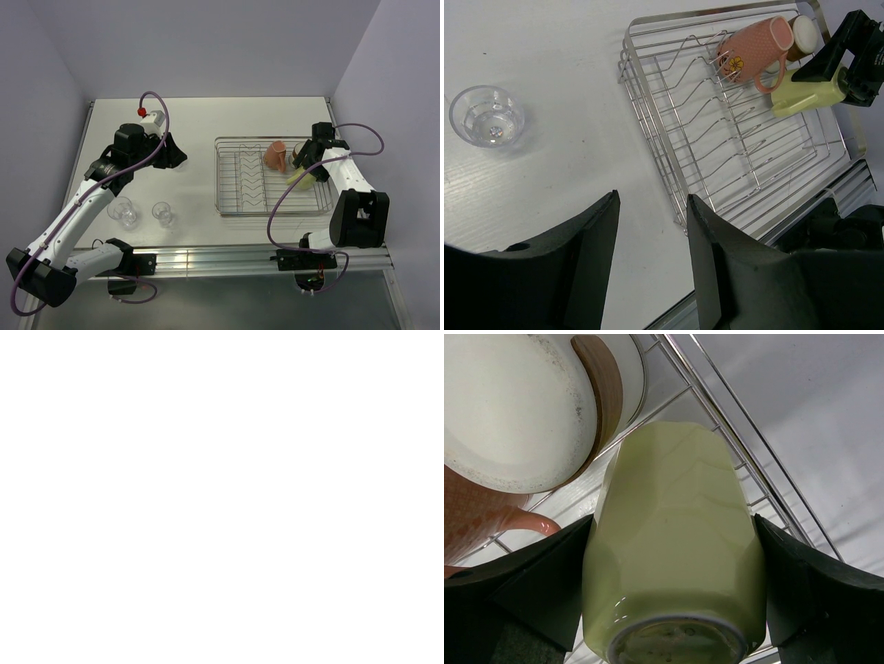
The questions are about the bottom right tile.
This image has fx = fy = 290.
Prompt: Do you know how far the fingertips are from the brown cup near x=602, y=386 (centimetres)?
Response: ~7.7cm

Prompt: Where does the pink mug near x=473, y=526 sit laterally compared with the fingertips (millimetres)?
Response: left 102mm

